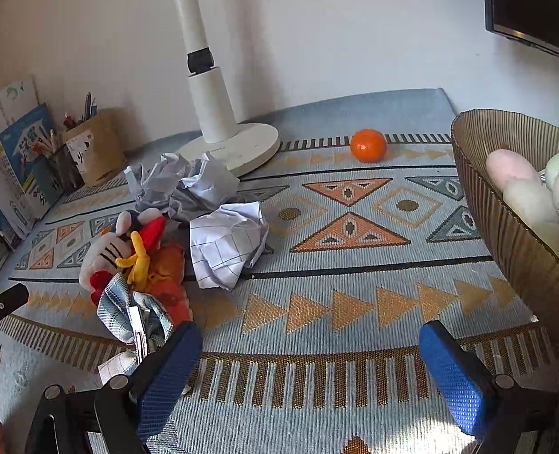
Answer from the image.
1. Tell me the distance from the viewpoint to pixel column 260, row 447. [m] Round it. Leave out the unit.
0.10
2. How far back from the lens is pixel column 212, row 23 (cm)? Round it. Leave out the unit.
31
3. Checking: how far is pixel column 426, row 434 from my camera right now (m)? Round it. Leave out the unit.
0.09
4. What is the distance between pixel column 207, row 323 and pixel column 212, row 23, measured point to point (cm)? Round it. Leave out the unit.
39
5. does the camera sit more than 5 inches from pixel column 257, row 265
Yes.
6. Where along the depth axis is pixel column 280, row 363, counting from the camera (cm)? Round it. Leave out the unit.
13
